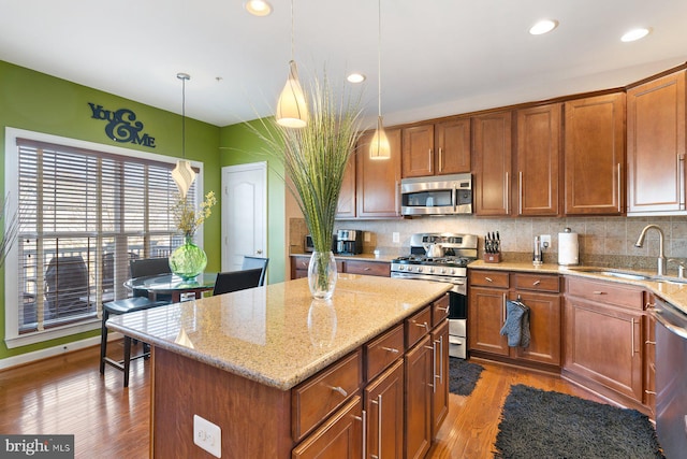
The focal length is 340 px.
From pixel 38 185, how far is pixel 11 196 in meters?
0.22

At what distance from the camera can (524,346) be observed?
2961 millimetres

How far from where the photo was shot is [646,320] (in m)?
2.28

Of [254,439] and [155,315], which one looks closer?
[254,439]

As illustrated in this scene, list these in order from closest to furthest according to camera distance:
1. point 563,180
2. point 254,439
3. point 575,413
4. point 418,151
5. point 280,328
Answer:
point 254,439, point 280,328, point 575,413, point 563,180, point 418,151

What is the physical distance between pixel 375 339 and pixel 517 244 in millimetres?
2843

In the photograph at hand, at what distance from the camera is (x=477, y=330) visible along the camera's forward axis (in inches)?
127

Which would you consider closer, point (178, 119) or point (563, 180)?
point (563, 180)

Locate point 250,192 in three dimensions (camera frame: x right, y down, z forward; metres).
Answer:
(-1.24, -0.49, 4.55)

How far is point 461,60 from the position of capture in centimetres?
284

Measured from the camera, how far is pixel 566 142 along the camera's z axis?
303cm

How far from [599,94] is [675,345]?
7.10 feet

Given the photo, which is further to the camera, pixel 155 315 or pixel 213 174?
pixel 213 174

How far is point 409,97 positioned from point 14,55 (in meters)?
3.53

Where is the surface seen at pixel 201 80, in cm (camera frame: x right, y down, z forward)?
(-136, -143, 326)

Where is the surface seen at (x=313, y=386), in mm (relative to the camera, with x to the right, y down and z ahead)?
(-82, 433, 940)

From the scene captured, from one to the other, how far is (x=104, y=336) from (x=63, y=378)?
445mm

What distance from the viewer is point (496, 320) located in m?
3.12

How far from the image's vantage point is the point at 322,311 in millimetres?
1475

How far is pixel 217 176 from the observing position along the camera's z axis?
189 inches

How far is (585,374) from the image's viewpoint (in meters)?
2.67

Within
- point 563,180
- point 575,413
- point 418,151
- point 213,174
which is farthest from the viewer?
point 213,174

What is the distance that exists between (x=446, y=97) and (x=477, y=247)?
1657 millimetres
